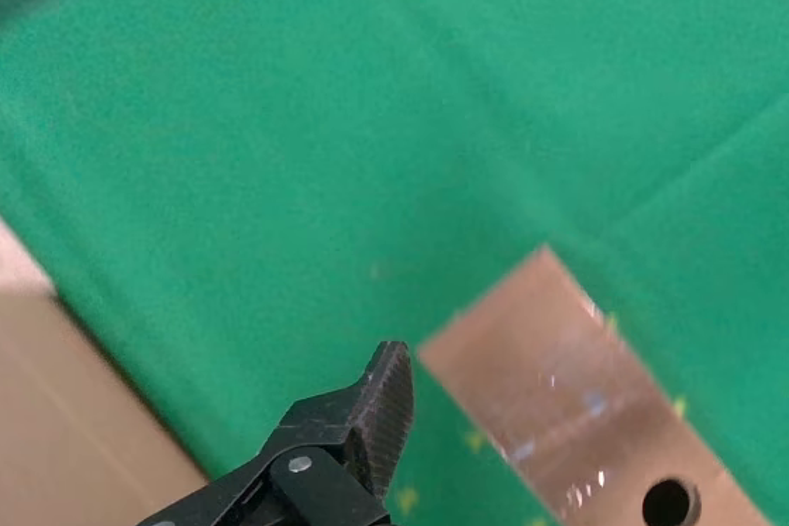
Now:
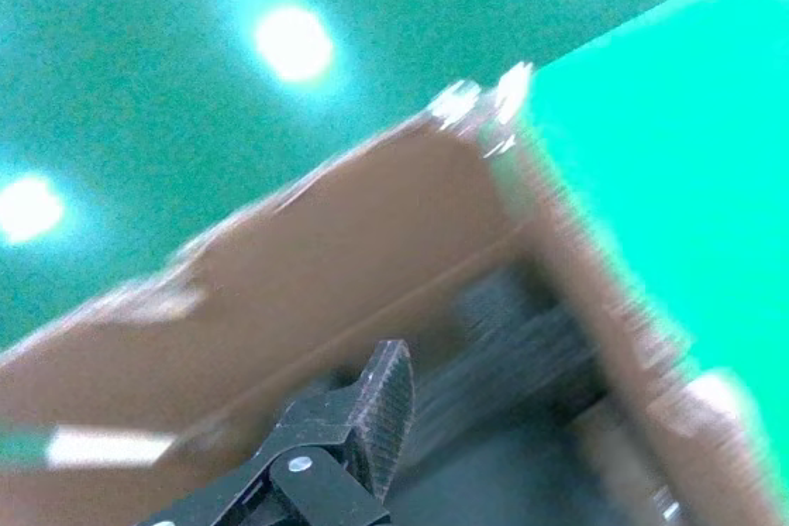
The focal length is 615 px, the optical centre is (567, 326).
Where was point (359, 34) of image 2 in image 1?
out of view
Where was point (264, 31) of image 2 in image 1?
out of view
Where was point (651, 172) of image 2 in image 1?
[163, 199]
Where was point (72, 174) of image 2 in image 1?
out of view
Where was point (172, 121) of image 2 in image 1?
out of view
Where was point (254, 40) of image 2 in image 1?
out of view
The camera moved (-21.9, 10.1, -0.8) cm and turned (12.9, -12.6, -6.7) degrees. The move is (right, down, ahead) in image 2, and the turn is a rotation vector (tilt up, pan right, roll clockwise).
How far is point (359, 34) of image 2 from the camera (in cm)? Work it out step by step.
Match in image 1: out of view, so can't triangulate
Depth by eye ~ 46.1 cm
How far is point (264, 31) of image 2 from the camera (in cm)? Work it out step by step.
Match in image 1: out of view, so can't triangulate
Depth by eye ~ 46.2 cm
